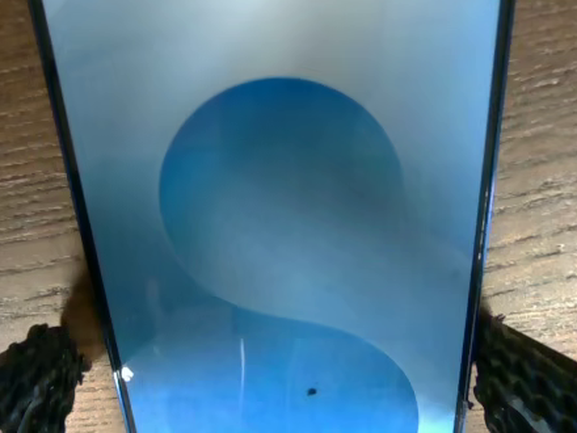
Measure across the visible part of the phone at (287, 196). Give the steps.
Actual span ≈ 8.2 cm
Endpoints: (74, 196), (491, 196)
Apparent span = 491 - 74 = 417 px
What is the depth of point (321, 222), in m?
0.082
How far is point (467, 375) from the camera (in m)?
0.095
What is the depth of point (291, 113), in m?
0.076
